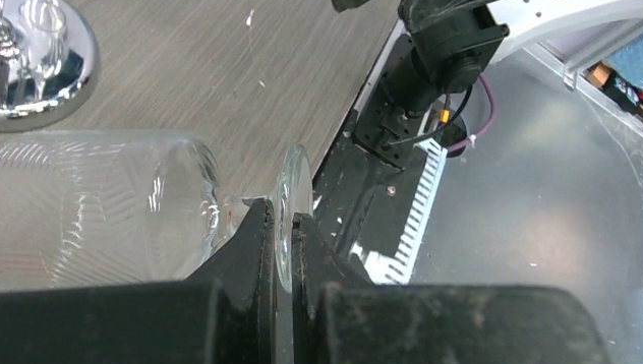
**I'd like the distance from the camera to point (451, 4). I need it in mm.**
~198 millimeters

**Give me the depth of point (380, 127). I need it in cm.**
~50.0 centimeters

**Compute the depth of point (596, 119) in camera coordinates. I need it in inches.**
~28.3 inches

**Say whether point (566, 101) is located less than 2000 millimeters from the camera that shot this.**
Yes

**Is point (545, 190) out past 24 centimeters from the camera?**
Yes

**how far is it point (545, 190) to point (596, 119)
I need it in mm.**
~221 millimeters

